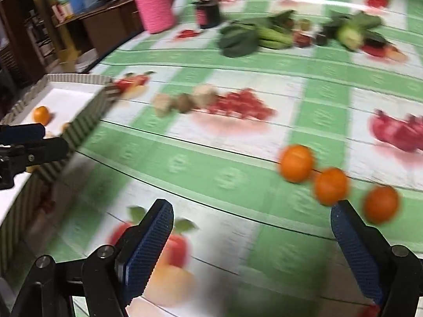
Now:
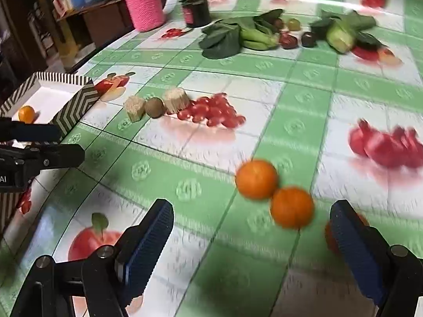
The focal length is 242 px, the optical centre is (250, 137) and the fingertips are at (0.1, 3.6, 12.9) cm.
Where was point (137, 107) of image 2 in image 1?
[165, 103]
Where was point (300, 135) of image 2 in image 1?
[327, 124]
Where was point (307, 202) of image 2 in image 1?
[343, 182]
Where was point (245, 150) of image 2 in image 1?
[278, 139]
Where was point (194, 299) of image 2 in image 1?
[247, 280]
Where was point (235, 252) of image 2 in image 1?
[285, 231]
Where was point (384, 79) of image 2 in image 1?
[393, 73]
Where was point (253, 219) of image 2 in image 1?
[298, 200]
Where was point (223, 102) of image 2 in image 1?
[251, 96]
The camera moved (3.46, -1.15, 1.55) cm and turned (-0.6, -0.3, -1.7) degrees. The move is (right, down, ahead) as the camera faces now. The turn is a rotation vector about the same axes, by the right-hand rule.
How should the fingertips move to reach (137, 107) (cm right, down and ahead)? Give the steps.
Same point in image 1: (165, 103)
Lens distortion: too large to triangulate
Depth ≈ 26.4 cm
Right of the camera ≈ -13.6 cm
Down from the camera ≈ -3.6 cm
From the fingertips = (right, down, depth) − fingertips = (-13.6, -3.6, 26.4) − (0.1, 3.6, 12.9) = (-13.7, -7.2, 13.5) cm
Is that point where the fingertips would close? no
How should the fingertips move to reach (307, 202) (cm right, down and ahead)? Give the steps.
Same point in image 1: (343, 182)
Lens distortion: too large to triangulate
Depth ≈ 16.0 cm
Right of the camera ≈ 3.9 cm
Down from the camera ≈ 4.4 cm
From the fingertips = (right, down, depth) − fingertips = (3.9, 4.4, 16.0) − (0.1, 3.6, 12.9) = (3.8, 0.8, 3.1) cm
Is that point where the fingertips would close? no
